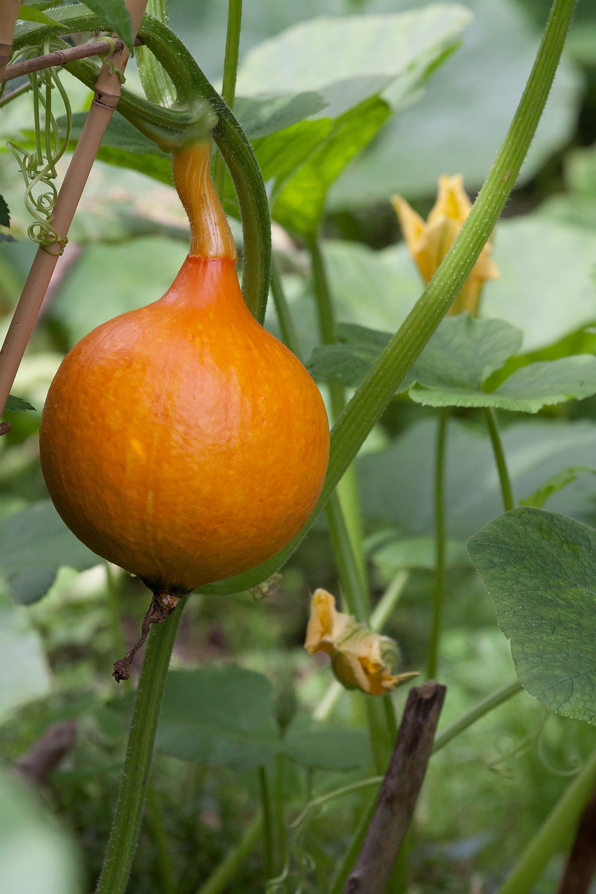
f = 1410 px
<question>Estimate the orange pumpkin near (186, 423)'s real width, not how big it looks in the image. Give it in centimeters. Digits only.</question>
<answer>14.8</answer>
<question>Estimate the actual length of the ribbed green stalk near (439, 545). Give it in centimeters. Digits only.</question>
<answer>22.8</answer>
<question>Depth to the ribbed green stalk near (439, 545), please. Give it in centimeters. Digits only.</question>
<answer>119.2</answer>
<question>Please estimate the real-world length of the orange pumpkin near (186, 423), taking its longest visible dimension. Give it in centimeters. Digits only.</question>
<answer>23.4</answer>
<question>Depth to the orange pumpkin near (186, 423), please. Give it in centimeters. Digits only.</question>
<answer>72.0</answer>
